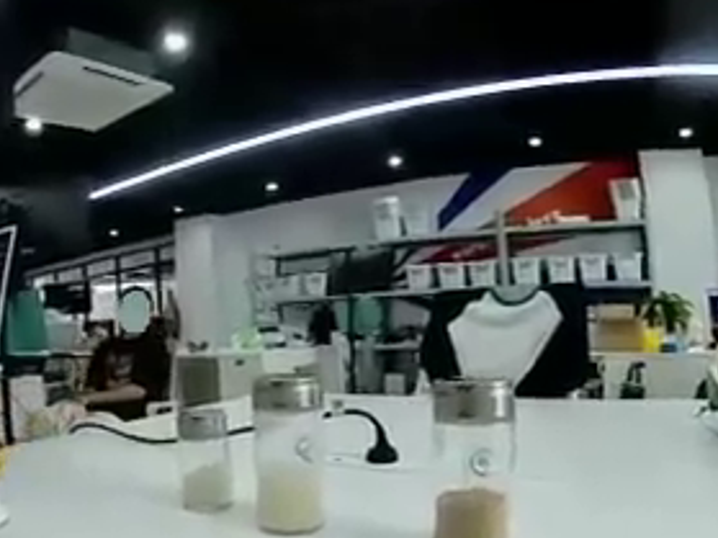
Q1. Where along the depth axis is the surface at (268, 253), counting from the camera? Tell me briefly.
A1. Roughly 19.2 feet.

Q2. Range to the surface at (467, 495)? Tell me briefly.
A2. 1.0 feet.

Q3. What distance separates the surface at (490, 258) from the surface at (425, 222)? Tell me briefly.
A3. Approximately 2.7 feet.

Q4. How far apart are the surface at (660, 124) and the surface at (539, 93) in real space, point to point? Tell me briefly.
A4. Around 4.4 feet, point to point.

